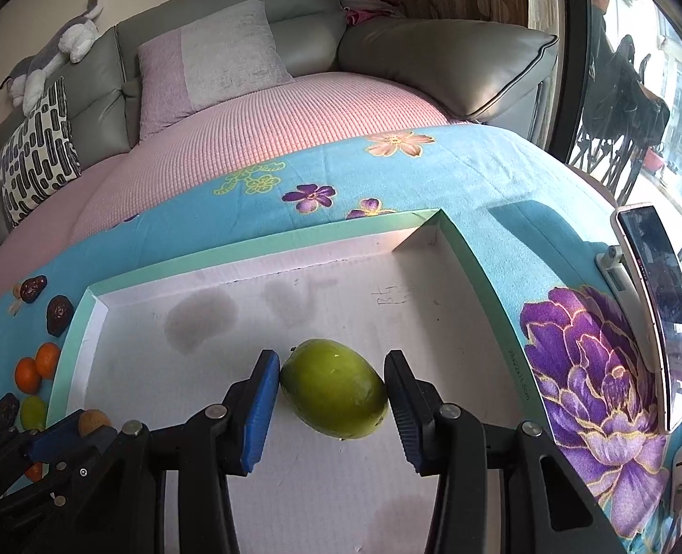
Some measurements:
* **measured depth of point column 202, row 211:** 26 centimetres
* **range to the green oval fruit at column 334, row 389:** 10 centimetres
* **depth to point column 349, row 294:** 18 centimetres
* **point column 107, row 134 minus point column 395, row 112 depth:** 22 centimetres
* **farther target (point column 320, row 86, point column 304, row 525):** point column 320, row 86
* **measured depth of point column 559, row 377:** 12 centimetres
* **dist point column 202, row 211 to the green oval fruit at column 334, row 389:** 24 centimetres
